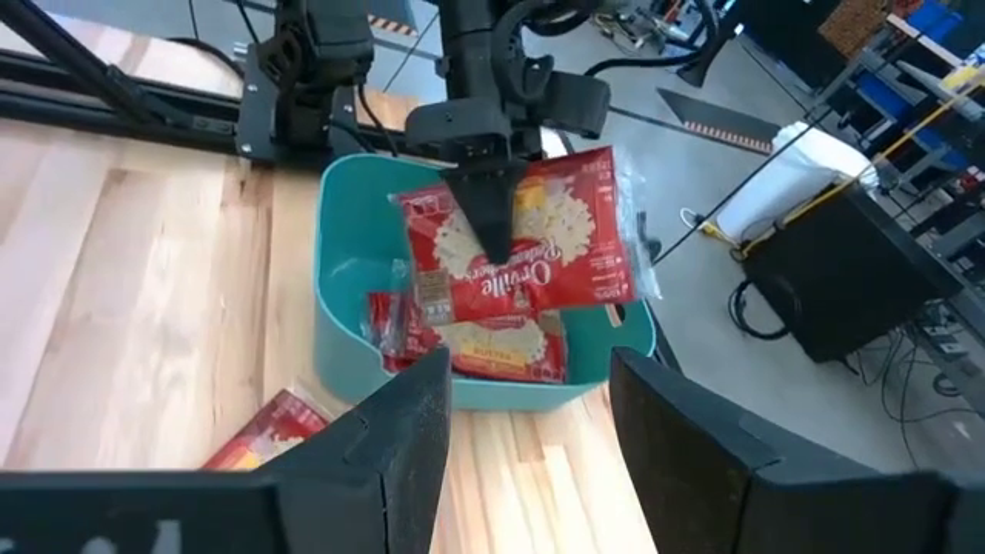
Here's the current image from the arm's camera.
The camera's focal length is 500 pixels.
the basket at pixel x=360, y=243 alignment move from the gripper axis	5.2 inches to the left, then 3.0 inches down
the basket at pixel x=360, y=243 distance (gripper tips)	15.2 inches
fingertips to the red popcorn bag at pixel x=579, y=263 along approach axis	8.4 inches
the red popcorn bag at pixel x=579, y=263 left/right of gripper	right
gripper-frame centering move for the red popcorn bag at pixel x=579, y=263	1.9 inches to the right, then 1.9 inches down
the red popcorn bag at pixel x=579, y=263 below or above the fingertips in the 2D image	above
